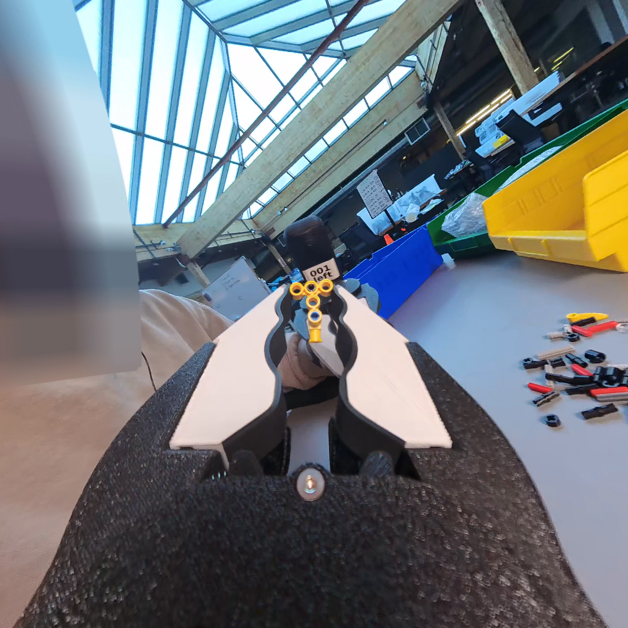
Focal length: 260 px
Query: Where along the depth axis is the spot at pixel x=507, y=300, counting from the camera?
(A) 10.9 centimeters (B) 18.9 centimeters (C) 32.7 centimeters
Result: (C) 32.7 centimeters
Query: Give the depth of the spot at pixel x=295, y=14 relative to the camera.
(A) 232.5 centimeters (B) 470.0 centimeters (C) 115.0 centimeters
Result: (B) 470.0 centimeters
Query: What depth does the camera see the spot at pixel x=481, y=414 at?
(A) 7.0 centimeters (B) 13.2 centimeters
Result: (A) 7.0 centimeters
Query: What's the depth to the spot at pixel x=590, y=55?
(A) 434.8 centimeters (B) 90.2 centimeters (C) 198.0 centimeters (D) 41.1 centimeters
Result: (A) 434.8 centimeters
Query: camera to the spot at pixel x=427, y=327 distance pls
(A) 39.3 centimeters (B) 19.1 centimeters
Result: (A) 39.3 centimeters
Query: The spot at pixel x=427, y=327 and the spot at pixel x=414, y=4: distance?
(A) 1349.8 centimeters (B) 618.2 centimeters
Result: (B) 618.2 centimeters
